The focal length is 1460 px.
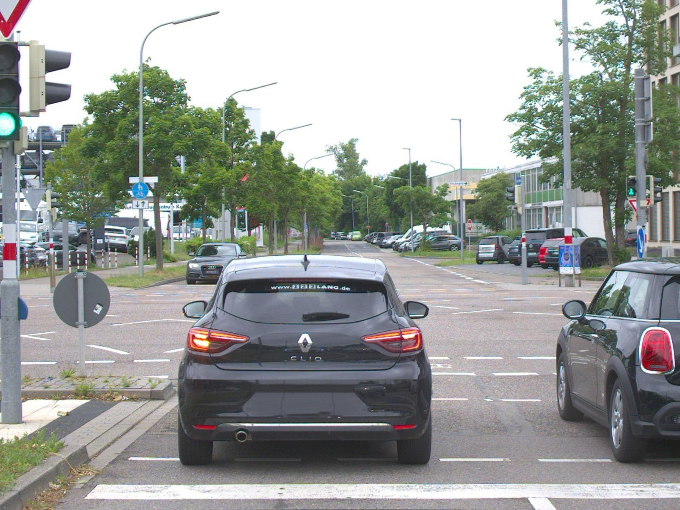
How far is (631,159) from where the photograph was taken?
55.6 m

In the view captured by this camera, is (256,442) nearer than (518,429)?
Yes

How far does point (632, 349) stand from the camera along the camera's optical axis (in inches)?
383

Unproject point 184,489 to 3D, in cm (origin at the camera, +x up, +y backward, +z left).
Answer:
(-144, -902, 96)

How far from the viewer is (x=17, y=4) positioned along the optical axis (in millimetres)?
11937

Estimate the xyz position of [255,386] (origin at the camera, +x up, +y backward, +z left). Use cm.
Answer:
(-81, -906, 53)

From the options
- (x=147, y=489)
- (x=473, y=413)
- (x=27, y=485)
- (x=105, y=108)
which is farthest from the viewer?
(x=105, y=108)

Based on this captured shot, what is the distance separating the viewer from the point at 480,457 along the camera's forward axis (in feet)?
34.4

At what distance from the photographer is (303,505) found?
8.41 metres

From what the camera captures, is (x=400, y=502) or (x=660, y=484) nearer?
(x=400, y=502)

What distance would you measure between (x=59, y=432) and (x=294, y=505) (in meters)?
3.66

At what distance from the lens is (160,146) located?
53323mm

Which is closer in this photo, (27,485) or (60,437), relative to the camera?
(27,485)

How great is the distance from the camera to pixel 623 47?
53.9m

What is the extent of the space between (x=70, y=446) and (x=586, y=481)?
3.44 m

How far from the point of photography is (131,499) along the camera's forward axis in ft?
28.4

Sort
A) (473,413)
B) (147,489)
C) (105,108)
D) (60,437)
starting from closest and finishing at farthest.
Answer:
(147,489) < (60,437) < (473,413) < (105,108)

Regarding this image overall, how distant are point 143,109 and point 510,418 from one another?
1786 inches

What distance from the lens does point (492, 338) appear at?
21.5 meters

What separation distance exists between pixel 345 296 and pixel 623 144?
44.9 meters

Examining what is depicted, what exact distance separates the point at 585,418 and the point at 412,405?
3426mm

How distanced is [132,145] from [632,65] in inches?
760

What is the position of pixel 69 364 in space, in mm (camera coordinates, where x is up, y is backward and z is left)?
(-1350, -18080, 3344)
